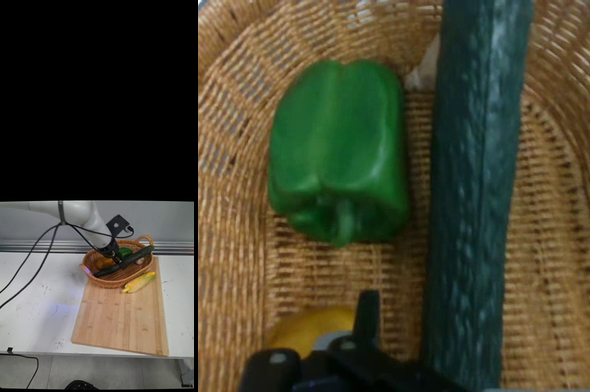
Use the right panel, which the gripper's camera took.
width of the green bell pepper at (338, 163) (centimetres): 6.1
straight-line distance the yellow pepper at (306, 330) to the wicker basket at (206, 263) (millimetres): 74
